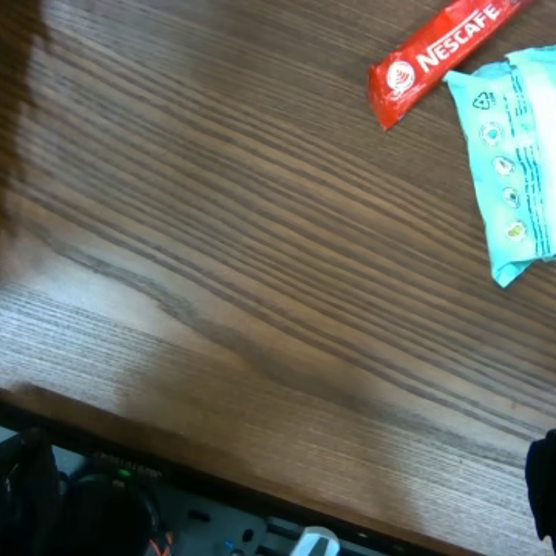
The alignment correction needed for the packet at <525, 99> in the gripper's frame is 11.2 centimetres to the right and 4.3 centimetres up.
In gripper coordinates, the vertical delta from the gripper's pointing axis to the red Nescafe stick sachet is 5.1 centimetres up.
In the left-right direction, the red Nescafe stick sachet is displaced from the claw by 5.5 centimetres to the right.
